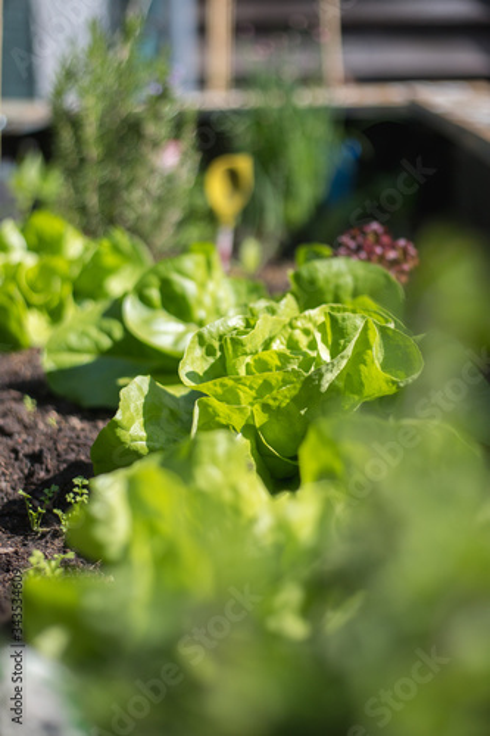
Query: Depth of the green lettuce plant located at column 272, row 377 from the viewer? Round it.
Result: around 36in
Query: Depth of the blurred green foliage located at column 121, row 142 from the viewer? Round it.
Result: around 78in
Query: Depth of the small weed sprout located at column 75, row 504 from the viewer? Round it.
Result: around 39in
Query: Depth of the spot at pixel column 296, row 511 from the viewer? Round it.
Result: around 29in
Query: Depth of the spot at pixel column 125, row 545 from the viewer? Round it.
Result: around 28in
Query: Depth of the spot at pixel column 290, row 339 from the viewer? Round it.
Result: around 38in
